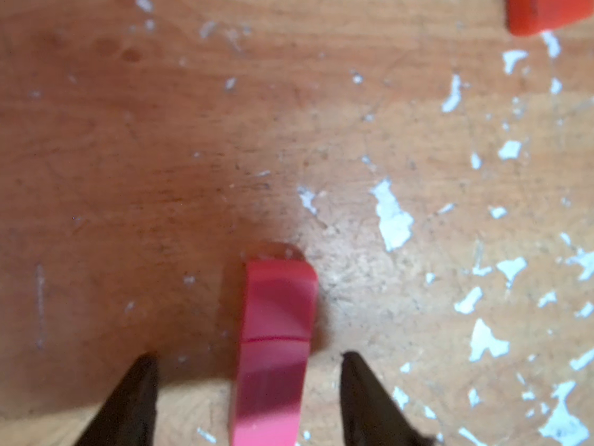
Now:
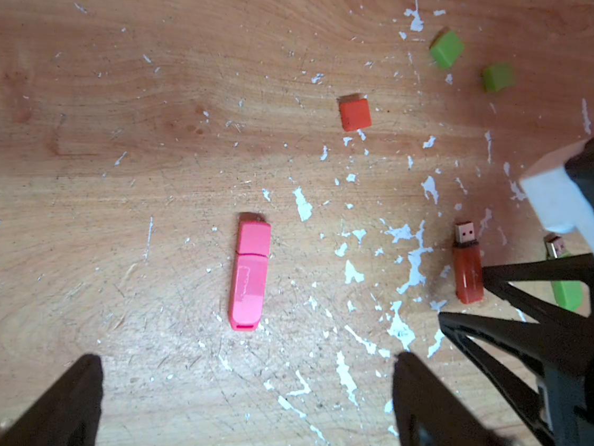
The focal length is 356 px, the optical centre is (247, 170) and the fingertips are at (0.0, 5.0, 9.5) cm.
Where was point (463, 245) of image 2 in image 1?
out of view
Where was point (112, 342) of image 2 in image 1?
out of view
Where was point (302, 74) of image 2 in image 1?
out of view
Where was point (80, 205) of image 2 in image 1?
out of view
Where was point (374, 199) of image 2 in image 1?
[557, 195]
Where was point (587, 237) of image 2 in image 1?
out of view
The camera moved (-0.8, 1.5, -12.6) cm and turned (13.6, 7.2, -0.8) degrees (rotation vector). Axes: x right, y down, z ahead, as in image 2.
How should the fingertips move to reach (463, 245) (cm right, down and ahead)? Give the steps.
Same point in image 1: out of view, so can't triangulate
Depth by eye ≈ 25.2 cm
Right of the camera ≈ 15.3 cm
Down from the camera ≈ 5.0 cm
From the fingertips = (right, down, depth) − fingertips = (15.3, 5.0, 25.2) − (0.0, 5.0, 9.5) = (15.3, 0.0, 15.7) cm
Between the fingers? no
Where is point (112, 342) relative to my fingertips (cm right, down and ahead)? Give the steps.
Same point in image 1: out of view, so can't triangulate
Depth by eye ≈ 19.3 cm
Right of the camera ≈ -7.3 cm
Down from the camera ≈ 8.7 cm
From the fingertips = (right, down, depth) − fingertips = (-7.3, 8.7, 19.3) − (0.0, 5.0, 9.5) = (-7.3, 3.7, 9.8) cm
Between the fingers? no
